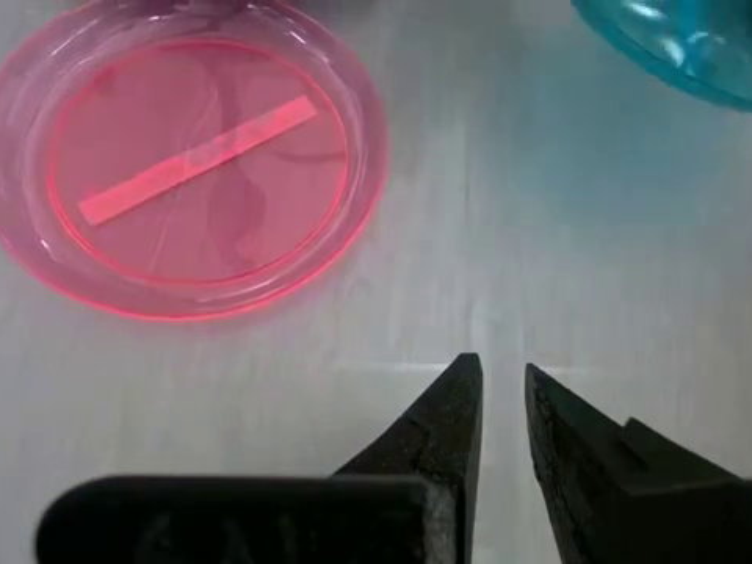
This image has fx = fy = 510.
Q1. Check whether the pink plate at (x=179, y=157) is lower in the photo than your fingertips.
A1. no

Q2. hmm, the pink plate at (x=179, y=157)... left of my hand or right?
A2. left

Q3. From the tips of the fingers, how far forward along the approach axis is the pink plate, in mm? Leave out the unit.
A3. 126

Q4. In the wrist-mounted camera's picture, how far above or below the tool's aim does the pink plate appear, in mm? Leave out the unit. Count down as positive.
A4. -30

